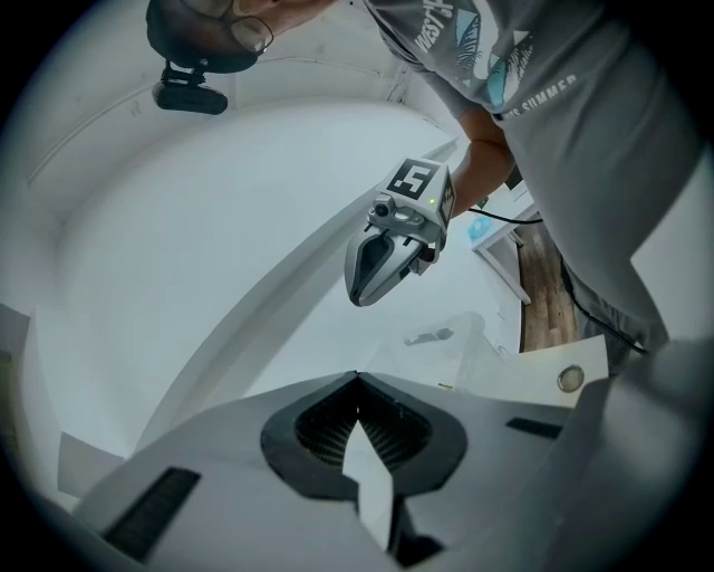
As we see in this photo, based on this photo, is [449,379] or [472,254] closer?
[449,379]

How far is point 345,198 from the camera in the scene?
2.118 feet

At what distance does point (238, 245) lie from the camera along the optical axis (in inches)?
17.16

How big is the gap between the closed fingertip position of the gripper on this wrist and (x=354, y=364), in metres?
0.504

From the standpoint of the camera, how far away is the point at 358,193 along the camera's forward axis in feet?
2.238

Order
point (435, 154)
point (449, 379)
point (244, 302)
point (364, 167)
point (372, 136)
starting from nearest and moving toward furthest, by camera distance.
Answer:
1. point (244, 302)
2. point (449, 379)
3. point (364, 167)
4. point (372, 136)
5. point (435, 154)

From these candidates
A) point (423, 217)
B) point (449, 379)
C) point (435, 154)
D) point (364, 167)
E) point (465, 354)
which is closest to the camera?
point (423, 217)

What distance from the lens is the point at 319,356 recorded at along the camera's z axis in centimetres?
54.4

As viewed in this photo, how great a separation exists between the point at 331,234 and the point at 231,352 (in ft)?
2.005

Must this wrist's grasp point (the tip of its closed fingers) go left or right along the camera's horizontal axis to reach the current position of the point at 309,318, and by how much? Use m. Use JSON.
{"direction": "left", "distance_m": 0.181}

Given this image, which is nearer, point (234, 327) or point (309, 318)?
point (234, 327)

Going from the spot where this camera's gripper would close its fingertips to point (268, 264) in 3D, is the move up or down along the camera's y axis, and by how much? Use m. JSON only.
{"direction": "up", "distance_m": 0.117}

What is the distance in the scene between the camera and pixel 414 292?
2.436ft

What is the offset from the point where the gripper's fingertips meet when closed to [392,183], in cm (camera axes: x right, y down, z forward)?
(3.5, -18.1, 7.8)

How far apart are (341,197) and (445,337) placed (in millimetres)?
626

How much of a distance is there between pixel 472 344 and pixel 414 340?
24.7 centimetres

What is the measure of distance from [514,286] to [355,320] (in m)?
1.256

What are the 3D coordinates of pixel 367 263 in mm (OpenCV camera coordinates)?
(13, -31, 220)

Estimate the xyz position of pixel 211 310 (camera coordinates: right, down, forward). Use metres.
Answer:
(-0.378, 0.061, 0.354)

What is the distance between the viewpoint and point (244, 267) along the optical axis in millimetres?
420

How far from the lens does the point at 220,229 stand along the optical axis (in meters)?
0.434

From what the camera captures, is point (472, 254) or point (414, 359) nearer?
point (414, 359)

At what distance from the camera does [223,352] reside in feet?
1.488

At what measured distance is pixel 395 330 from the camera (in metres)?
0.649

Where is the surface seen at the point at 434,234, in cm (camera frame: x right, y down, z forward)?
(9.0, -6.1, 18.2)

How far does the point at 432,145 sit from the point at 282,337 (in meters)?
2.219

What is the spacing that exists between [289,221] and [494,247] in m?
1.463
